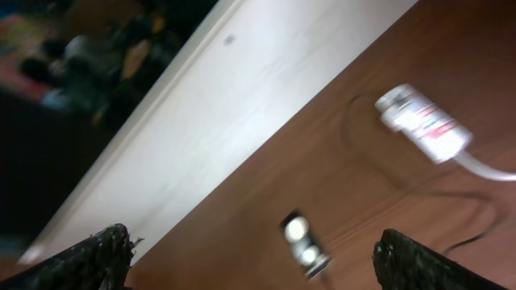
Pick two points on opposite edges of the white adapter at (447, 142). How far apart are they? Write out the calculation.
Actual size: about 27.4 cm
Endpoints: (385, 94), (495, 180)
Apparent size = sqrt((495 - 385)^2 + (180 - 94)^2) = 140 px
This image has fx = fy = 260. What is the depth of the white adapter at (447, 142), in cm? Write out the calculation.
Distance from the camera = focal length * actual size / apparent size = 260 * 27.4 / 140 = 50.9 cm
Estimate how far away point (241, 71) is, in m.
0.701
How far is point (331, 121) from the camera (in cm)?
74.7
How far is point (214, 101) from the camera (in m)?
0.737
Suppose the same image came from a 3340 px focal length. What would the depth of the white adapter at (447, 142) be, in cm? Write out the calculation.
Distance from the camera = focal length * actual size / apparent size = 3340 * 27.4 / 140 = 653.7 cm
